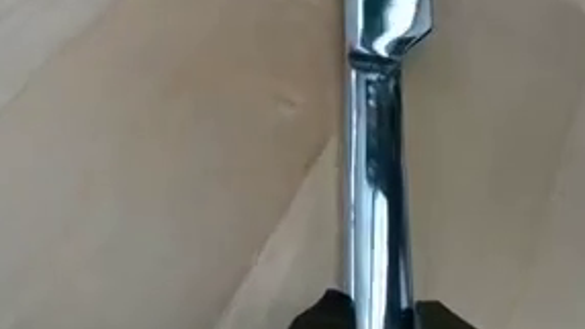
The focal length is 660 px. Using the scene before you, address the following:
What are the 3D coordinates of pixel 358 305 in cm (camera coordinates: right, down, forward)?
(1.0, 2.1, 9.6)

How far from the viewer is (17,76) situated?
0.310ft

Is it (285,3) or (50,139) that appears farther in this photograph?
(285,3)

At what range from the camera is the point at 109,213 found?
8.9 centimetres

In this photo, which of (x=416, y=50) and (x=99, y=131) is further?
(x=416, y=50)

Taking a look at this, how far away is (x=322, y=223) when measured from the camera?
10.0 cm

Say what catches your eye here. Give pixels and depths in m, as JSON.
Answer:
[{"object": "silver knife", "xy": [377, 66], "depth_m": 0.115}]

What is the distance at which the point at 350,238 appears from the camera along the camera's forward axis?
0.331 feet

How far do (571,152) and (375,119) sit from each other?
1.75 inches

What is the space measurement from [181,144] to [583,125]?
0.272ft

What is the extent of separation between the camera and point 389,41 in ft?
0.39

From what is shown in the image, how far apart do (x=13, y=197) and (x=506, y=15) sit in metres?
0.10

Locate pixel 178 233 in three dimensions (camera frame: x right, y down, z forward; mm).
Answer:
(-16, 10, 92)

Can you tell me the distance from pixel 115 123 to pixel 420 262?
0.167ft

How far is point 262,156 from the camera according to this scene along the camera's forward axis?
10.2 centimetres

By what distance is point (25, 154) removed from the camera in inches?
3.52

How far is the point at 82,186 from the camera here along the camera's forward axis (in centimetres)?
9.0
